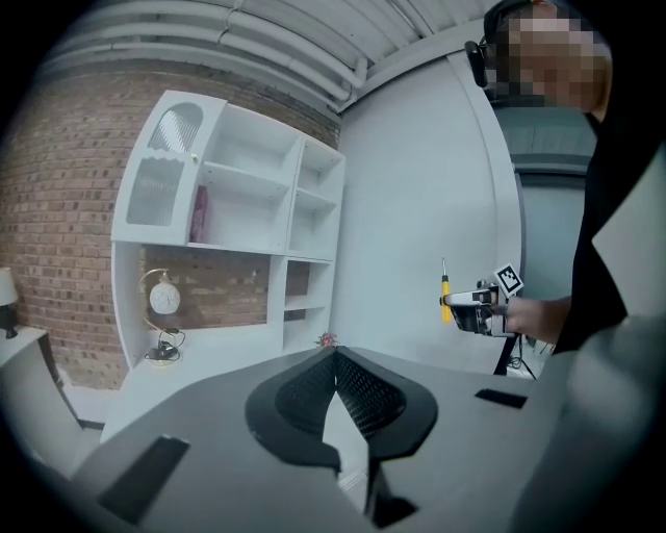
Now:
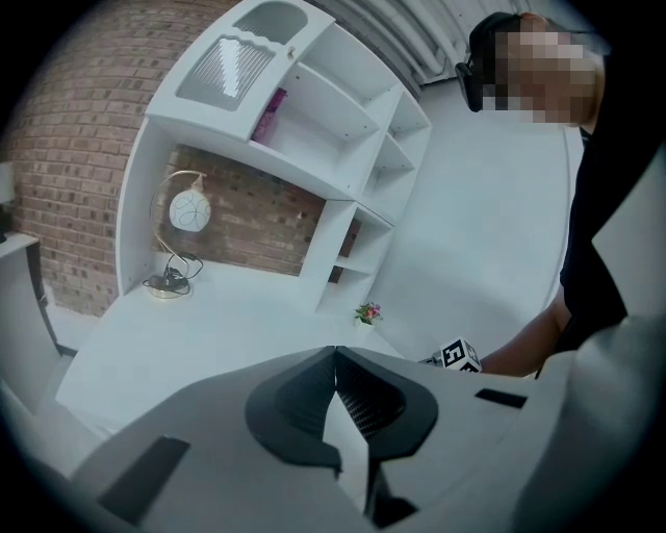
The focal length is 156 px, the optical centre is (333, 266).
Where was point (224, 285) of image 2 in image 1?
[206, 346]
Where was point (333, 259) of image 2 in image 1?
[282, 306]
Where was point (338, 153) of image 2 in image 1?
[269, 212]
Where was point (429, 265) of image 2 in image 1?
[375, 284]
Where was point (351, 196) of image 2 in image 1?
[281, 253]
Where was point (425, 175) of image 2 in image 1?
[354, 202]
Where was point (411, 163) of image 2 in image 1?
[332, 202]
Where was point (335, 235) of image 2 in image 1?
[280, 286]
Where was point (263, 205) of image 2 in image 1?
[222, 273]
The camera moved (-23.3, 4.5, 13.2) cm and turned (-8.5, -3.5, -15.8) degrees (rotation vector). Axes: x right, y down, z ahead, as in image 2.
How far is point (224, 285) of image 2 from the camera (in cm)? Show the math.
In image 1: (206, 346)
Lens distortion: too large to triangulate
Depth by eye ≈ 60.1 cm
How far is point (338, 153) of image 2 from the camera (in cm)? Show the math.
In image 1: (269, 212)
Lens distortion: too large to triangulate
Depth by eye ≈ 69.2 cm
